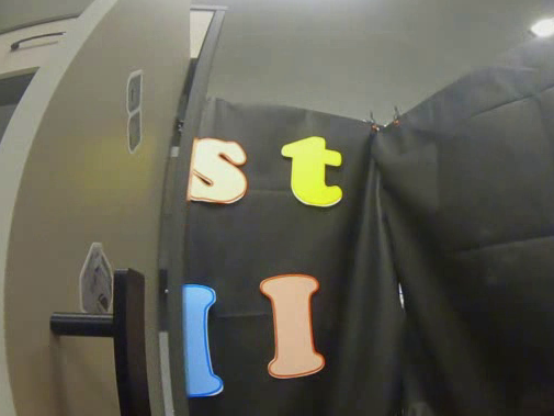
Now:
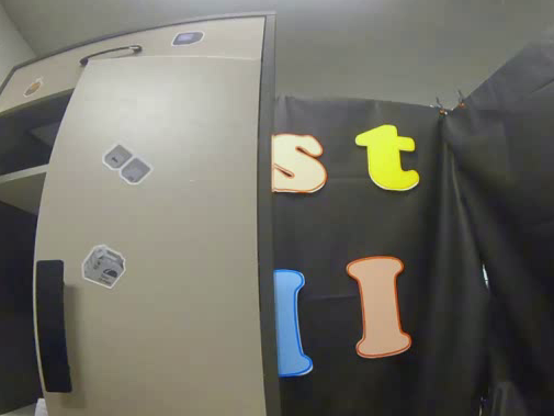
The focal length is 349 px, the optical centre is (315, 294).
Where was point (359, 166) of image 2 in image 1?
[281, 178]
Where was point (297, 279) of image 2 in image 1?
[208, 295]
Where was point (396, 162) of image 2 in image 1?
[320, 177]
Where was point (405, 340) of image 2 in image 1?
[318, 361]
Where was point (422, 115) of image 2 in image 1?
[353, 130]
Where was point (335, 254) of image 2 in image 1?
[248, 270]
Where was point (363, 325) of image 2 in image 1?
[275, 344]
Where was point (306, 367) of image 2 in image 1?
[216, 387]
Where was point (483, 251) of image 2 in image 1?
[401, 275]
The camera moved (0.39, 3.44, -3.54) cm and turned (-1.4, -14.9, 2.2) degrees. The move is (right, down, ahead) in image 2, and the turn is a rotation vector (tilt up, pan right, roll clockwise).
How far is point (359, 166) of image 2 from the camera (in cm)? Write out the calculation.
In image 1: (281, 178)
Lens distortion: too large to triangulate
Estimated depth ≈ 105.6 cm
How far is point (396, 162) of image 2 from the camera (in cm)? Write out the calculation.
In image 1: (320, 177)
Lens distortion: too large to triangulate
Estimated depth ≈ 107.5 cm
